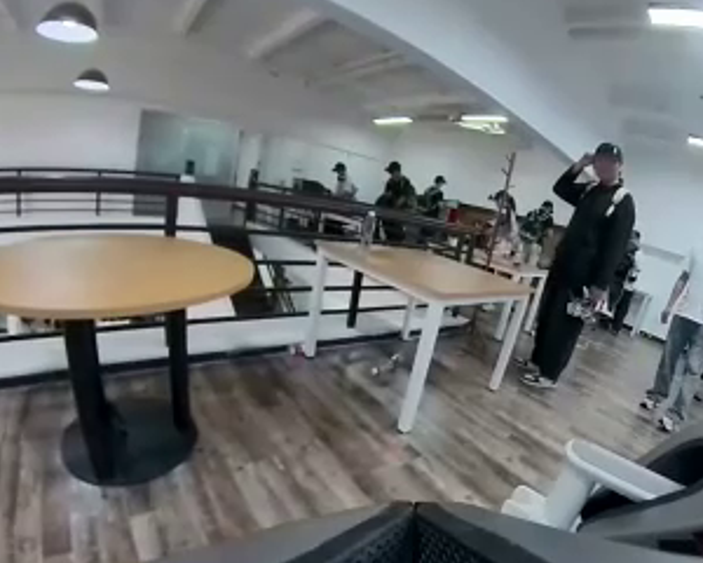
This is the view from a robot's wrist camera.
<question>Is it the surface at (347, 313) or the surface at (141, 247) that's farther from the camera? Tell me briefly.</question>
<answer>The surface at (347, 313), I'd say.</answer>
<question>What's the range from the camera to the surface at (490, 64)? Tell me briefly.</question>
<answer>The depth is 2.6 m.</answer>
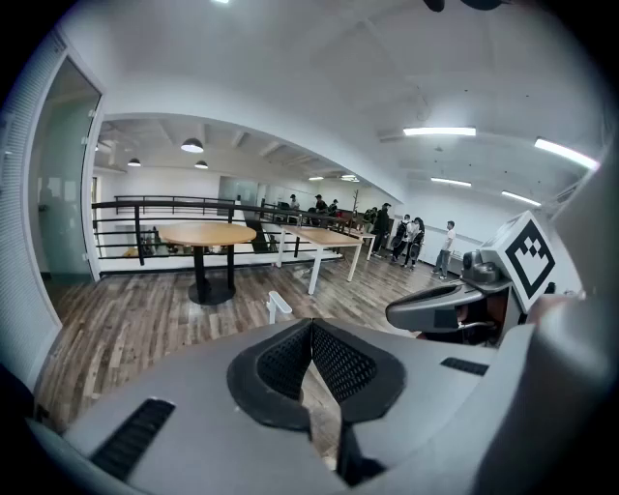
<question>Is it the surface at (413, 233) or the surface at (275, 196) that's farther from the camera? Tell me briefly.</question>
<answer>The surface at (275, 196), I'd say.</answer>
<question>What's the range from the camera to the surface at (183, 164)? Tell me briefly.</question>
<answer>The depth is 4.5 m.</answer>
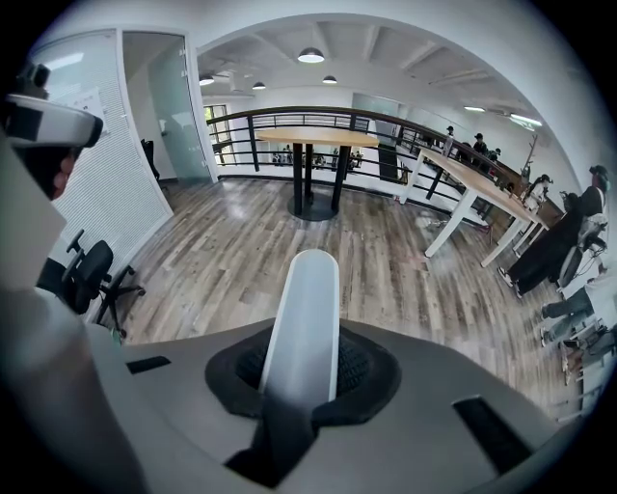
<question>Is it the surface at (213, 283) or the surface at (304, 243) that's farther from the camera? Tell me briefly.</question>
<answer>The surface at (304, 243), I'd say.</answer>
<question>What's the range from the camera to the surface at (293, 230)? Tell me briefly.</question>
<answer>The depth is 1.3 m.</answer>
